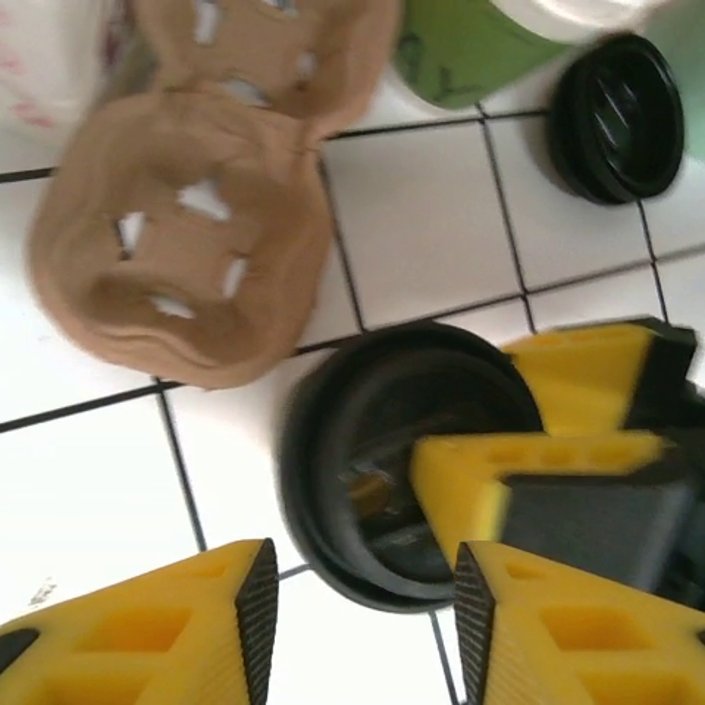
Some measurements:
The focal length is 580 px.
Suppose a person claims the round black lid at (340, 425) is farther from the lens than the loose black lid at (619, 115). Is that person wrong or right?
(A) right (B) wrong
B
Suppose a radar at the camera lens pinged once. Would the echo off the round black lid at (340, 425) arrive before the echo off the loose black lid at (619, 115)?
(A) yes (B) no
A
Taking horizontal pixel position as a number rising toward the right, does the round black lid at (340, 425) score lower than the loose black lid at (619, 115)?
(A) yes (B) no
A
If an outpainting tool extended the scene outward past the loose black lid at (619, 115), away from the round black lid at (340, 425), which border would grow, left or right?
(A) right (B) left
A
